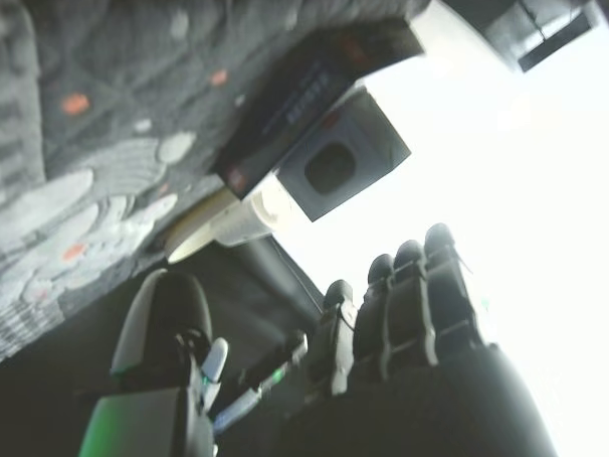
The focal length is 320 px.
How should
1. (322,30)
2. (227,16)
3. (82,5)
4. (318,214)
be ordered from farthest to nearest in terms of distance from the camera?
1. (318,214)
2. (322,30)
3. (227,16)
4. (82,5)

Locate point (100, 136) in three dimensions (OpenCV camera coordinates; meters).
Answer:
(-0.081, -0.037, 0.128)

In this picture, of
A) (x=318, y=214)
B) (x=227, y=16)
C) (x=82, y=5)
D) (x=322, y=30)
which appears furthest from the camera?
(x=318, y=214)

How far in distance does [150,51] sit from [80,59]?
2.1 centimetres

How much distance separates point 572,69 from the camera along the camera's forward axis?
0.957ft

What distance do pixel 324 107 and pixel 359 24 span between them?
5.9 centimetres

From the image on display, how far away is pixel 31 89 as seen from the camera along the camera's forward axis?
0.293ft

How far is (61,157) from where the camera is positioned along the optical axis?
0.123m

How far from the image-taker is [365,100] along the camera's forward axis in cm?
21.0

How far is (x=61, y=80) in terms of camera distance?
94 millimetres

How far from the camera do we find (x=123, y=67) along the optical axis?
0.343 feet

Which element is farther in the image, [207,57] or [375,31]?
[375,31]

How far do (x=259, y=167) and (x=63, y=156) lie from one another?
0.140m

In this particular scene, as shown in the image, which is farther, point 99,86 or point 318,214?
point 318,214

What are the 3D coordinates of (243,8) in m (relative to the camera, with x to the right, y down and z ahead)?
(-0.023, -0.084, 0.121)

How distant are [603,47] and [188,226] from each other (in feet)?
1.474

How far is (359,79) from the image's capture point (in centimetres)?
17.6

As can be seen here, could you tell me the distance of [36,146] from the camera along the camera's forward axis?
10.9cm

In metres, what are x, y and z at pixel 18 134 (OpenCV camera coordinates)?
(-0.089, -0.029, 0.100)

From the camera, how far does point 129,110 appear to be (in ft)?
0.409

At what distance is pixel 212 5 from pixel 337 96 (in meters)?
0.090

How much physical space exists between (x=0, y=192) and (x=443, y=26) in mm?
329

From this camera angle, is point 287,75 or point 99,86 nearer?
point 99,86
